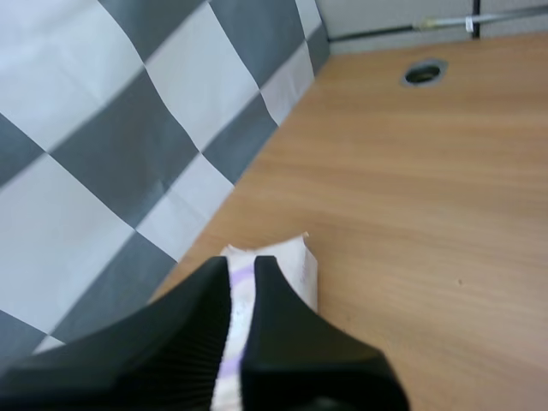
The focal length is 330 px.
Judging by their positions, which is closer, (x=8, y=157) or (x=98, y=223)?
(x=8, y=157)

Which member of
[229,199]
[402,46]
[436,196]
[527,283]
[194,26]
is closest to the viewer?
[527,283]

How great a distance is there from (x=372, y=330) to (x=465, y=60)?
0.482 m

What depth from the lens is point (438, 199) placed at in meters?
0.396

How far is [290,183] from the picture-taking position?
0.514 meters

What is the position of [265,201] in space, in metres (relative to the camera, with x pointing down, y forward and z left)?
(-0.004, 0.509, 0.022)

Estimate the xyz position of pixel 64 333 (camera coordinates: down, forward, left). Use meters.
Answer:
(0.154, 0.392, 0.257)

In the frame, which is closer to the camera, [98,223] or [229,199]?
[98,223]

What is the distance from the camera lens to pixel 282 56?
60.2cm

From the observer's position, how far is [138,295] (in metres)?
0.452

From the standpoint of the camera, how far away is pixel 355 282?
0.368 m

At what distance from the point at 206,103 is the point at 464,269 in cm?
41.0

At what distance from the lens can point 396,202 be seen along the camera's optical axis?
41.6cm

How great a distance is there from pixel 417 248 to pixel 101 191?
0.379 metres

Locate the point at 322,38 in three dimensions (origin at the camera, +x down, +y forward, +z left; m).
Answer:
(-0.347, 0.691, -0.088)

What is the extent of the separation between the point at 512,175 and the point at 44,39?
1.711 feet

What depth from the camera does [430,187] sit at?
0.411 m

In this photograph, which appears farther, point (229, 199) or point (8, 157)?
point (229, 199)

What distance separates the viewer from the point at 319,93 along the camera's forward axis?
2.151ft

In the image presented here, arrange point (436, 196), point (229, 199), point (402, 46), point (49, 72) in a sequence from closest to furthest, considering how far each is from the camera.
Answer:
point (49, 72) → point (436, 196) → point (229, 199) → point (402, 46)

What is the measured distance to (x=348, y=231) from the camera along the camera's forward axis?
415 millimetres

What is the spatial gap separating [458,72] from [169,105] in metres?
0.458

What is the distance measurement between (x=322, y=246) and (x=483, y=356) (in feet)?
0.648
